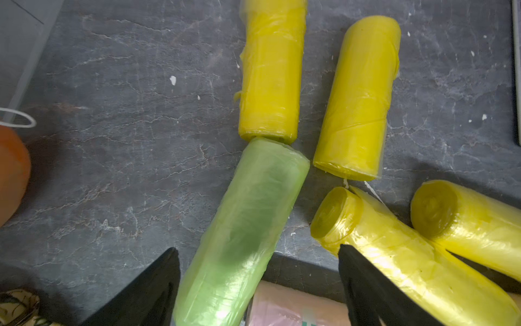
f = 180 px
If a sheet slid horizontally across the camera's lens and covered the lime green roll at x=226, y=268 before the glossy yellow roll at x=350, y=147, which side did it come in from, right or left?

Left.

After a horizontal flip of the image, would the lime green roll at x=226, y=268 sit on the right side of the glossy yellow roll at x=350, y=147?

Yes.

